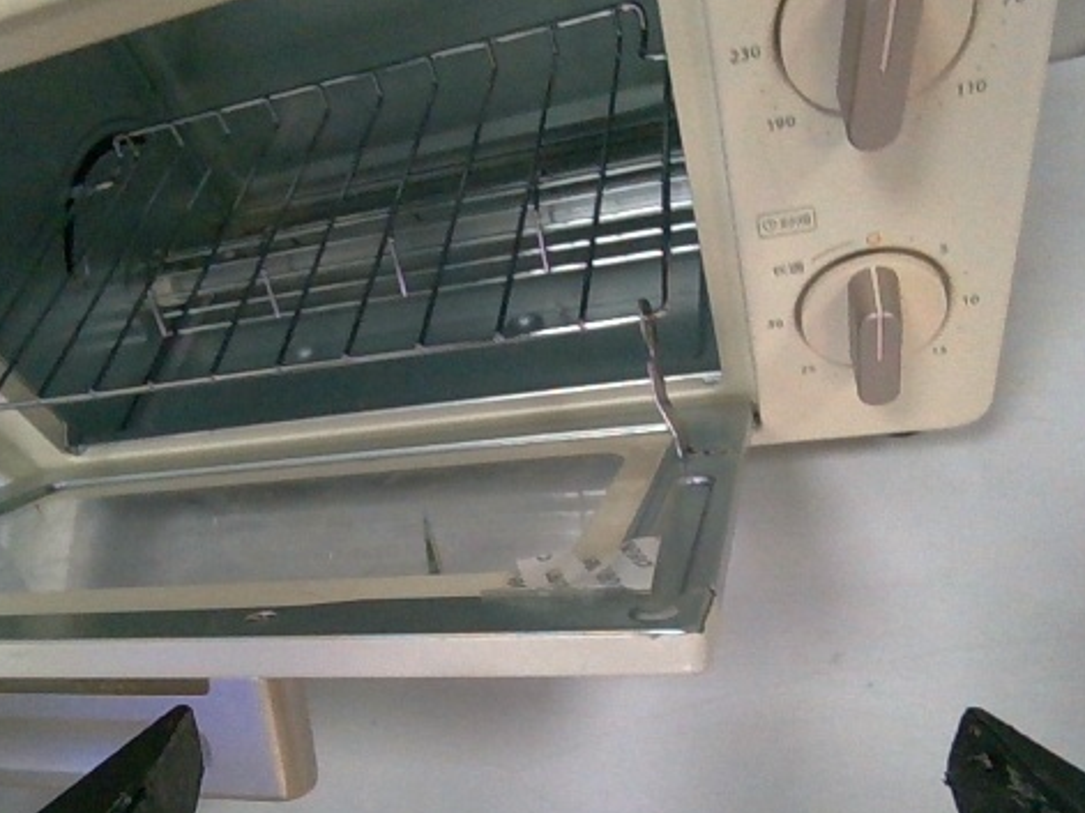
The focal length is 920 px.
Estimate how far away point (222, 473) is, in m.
0.336
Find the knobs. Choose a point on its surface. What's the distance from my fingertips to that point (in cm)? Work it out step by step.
Where the fingertips would meet: at (552, 731), depth ≈ 10.0 cm
Knobs: at (871, 42), depth ≈ 16.8 cm
Ahead = object depth − fingertip depth = 16.8 − 10.0 = 6.8 cm
Right of the fingertips ≈ 6.4 cm
Down from the fingertips ≈ -11.2 cm
Total distance = √(ahead² + right² + down²) = √(6.8² + 6.4² + (-11.2)²) = 14.6 cm
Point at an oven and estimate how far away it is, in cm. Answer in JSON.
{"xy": [708, 100], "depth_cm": 19.6}
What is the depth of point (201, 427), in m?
0.348
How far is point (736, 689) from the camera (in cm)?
26.7
